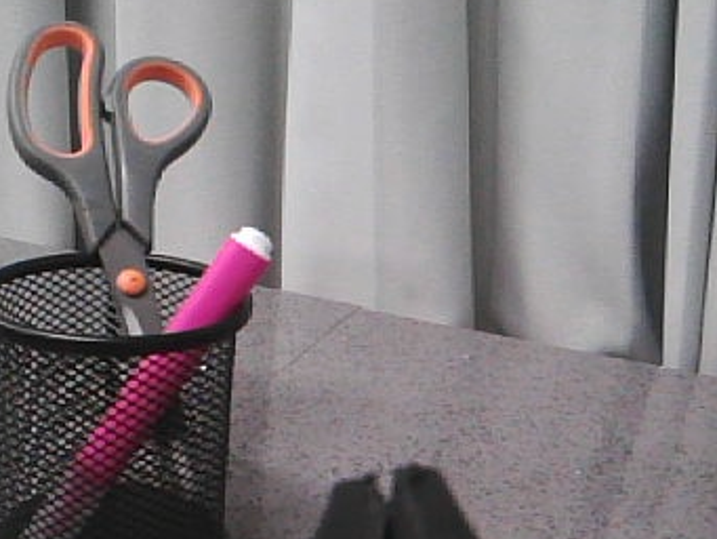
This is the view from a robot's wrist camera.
(1) In this picture, how far from the camera is point (659, 95)?
Solution: 59.5 centimetres
(2) Where along the depth axis is the pen at pixel (154, 390), counting from the camera?
Solution: 31.5 centimetres
(3) Under 20 centimetres from the camera, the scissors at pixel (104, 135)?
Solution: no
(4) Please compute the straight-line distance between the pen at pixel (154, 390) and the scissors at pixel (104, 135).
Solution: 13.0 centimetres
